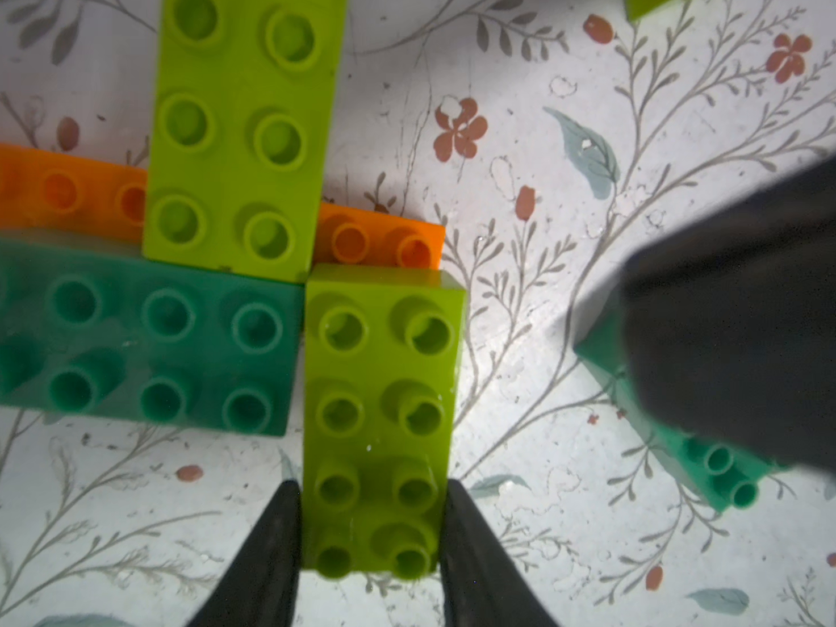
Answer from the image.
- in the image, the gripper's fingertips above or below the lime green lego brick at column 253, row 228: below
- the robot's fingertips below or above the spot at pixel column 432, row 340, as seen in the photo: below
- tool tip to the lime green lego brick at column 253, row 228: 0.069 metres
